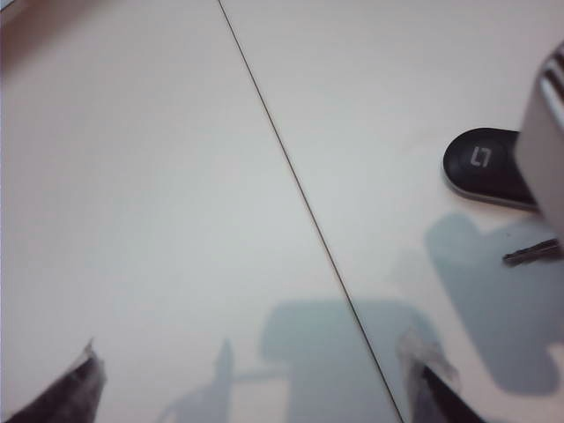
Does a leftward nudge carry the fob away from the centre or toward the centre of the image?
toward the centre
Should a rope on the fob be pulled rightwards to centre it in the frame?
no
